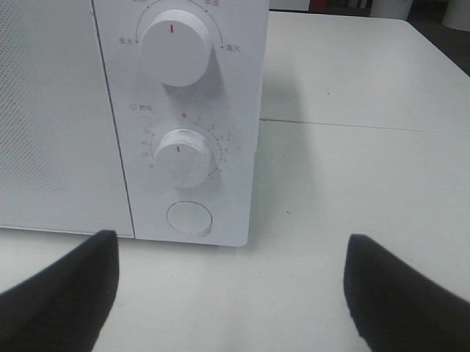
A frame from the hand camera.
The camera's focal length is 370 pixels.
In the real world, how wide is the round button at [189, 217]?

Around 3.5 centimetres

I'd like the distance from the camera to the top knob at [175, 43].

Around 19.3 centimetres

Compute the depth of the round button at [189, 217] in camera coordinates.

Around 28.3 centimetres

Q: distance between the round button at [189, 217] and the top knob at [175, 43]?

Around 13.9 centimetres

